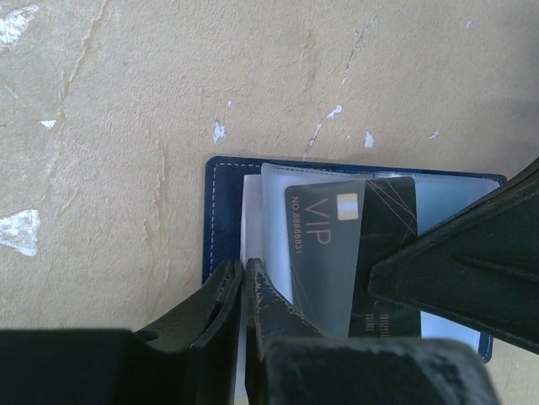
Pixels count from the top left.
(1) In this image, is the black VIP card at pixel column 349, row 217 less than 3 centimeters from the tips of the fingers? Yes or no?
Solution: No.
